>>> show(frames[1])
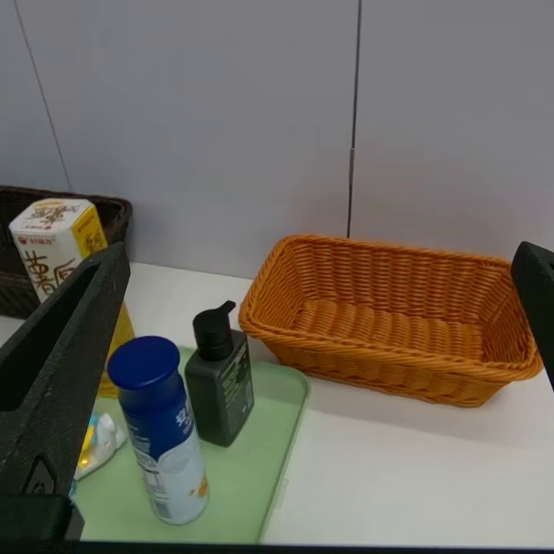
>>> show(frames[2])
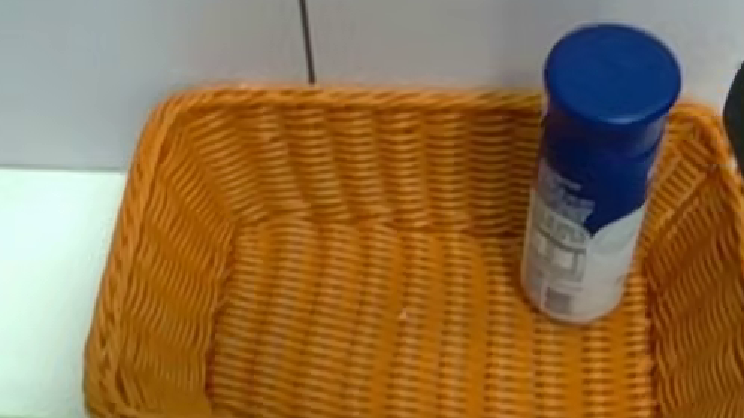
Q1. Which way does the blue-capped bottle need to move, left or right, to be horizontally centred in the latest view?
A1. Left

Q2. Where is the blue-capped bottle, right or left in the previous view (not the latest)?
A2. Left

